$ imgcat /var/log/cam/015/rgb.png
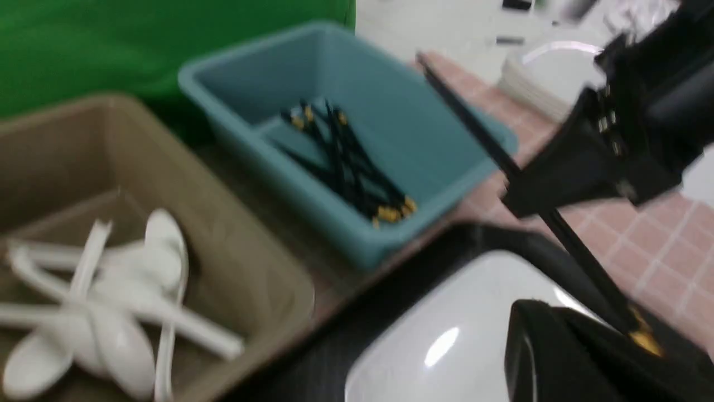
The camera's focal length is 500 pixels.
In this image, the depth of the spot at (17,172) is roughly 424 millimeters.
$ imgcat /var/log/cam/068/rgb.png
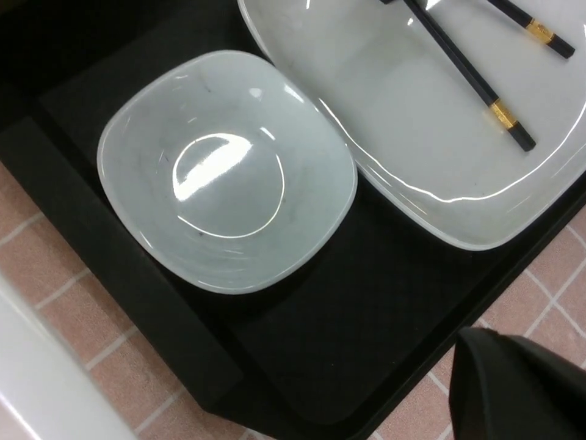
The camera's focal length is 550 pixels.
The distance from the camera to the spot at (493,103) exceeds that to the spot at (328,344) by 65 millimeters.
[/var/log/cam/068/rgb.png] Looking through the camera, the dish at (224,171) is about 321 millimeters away.
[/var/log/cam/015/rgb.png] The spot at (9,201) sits 431 millimeters from the camera.
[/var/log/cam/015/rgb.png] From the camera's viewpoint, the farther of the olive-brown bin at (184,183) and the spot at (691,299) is the spot at (691,299).
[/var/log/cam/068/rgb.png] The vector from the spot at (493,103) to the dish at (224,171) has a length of 189 millimeters.
